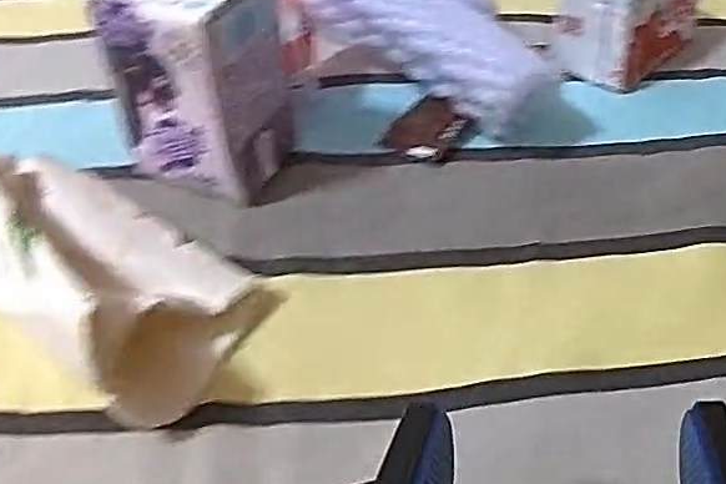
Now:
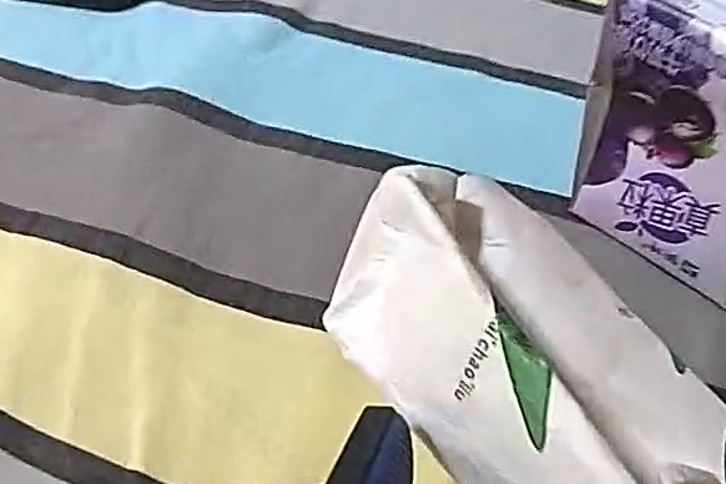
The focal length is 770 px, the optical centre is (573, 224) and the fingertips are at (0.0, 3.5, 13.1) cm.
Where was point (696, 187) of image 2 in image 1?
[183, 120]
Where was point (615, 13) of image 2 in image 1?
[97, 21]
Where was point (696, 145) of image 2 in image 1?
[169, 89]
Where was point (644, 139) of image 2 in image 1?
[147, 100]
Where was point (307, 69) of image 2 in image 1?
out of view
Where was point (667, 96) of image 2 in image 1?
[140, 63]
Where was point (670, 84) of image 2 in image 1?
[136, 54]
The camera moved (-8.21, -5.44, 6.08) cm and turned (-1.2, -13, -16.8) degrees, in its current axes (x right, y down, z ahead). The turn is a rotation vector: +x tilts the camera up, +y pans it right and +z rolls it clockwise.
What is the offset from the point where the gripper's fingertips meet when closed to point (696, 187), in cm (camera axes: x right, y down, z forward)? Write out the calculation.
Same point in image 1: (183, 120)
Lens distortion: too large to triangulate
Estimated depth ≈ 17.1 cm
Right of the camera = (x − centre x) × depth / focal length = (696 − 573) × 17.1 / 770 = 2.7 cm
Down from the camera = (y − centre y) × depth / focal length = (187 − 224) × 17.1 / 770 = -0.8 cm
From the fingertips = (right, down, depth) − fingertips = (2.7, -0.8, 17.1) − (0.0, 3.5, 13.1) = (2.7, -4.3, 4.0) cm
Is that point where the fingertips would close? no
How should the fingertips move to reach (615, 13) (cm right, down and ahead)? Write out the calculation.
Same point in image 1: (97, 21)
Lens distortion: too large to triangulate
Estimated depth ≈ 15.6 cm
Right of the camera = (x − centre x) × depth / focal length = (615 − 573) × 15.6 / 770 = 0.9 cm
Down from the camera = (y − centre y) × depth / focal length = (13 − 224) × 15.6 / 770 = -4.3 cm
From the fingertips = (right, down, depth) − fingertips = (0.9, -4.3, 15.6) − (0.0, 3.5, 13.1) = (0.9, -7.8, 2.5) cm
Is that point where the fingertips would close? no
